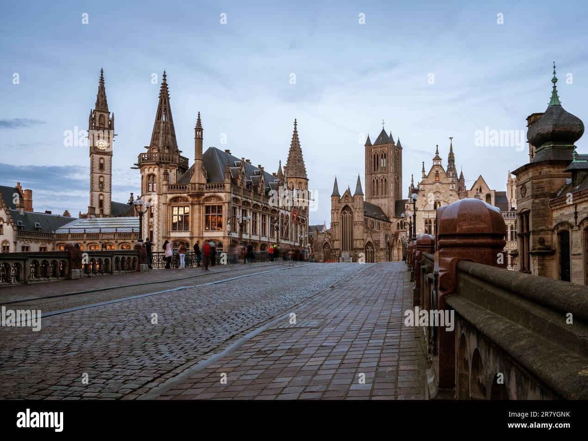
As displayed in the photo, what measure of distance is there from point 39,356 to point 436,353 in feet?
16.6

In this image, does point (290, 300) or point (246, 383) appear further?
point (290, 300)

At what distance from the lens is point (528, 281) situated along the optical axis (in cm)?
201

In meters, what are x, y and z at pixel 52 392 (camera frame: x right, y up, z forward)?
(-2.38, -1.69, 4.88)

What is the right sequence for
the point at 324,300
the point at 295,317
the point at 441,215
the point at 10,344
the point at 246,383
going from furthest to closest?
the point at 324,300 > the point at 295,317 > the point at 10,344 > the point at 246,383 > the point at 441,215

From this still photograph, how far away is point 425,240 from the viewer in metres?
9.29

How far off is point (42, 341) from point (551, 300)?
761 centimetres

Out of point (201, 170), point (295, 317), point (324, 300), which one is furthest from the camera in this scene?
point (201, 170)

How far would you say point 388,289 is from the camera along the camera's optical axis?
47.8 ft

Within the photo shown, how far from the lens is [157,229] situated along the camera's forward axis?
51.8 metres

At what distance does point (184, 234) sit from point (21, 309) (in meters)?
40.9

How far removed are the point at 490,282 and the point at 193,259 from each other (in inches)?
1361

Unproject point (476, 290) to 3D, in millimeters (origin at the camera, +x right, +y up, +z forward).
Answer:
(1079, -414, 2943)

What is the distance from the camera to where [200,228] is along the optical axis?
167ft

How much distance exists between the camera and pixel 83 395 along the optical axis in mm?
4755

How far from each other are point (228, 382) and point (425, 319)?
244cm

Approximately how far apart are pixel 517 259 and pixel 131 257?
25673 millimetres

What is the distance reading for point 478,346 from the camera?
105 inches

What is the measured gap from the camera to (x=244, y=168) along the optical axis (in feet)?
188

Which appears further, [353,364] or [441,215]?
[353,364]

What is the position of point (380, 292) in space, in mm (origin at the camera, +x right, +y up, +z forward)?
(2434, -2014, 13949)

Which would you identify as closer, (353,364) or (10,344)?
(353,364)
